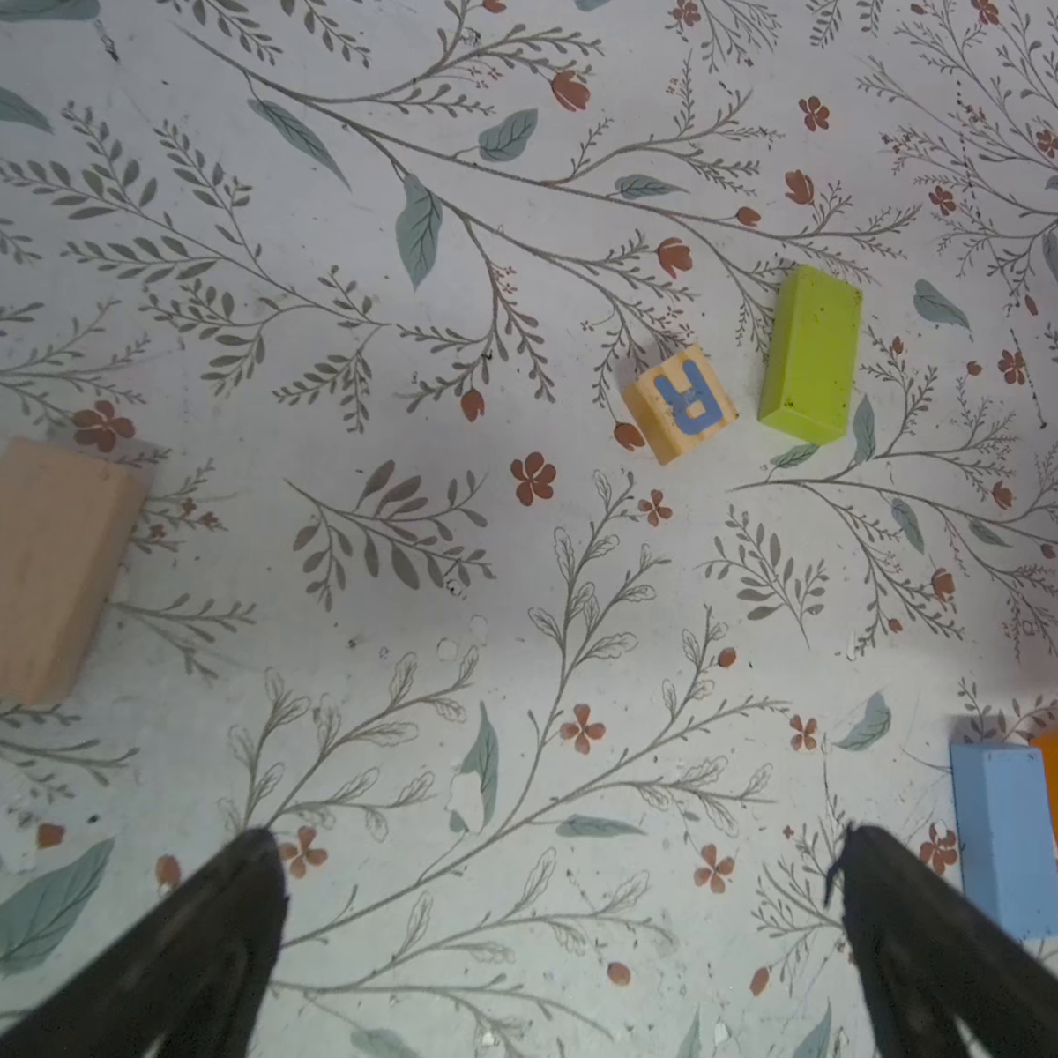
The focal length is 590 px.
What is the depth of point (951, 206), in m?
0.28
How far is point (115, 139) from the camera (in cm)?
18.8
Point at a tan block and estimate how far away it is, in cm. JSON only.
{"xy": [11, 622], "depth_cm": 14.7}
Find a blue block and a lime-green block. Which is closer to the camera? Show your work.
Blue block: pixel (1009, 879), depth ≈ 21.0 cm
Lime-green block: pixel (815, 321), depth ≈ 23.2 cm
Compare the depths: 21.0 < 23.2
Closer to the camera: blue block
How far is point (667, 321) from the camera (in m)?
0.23
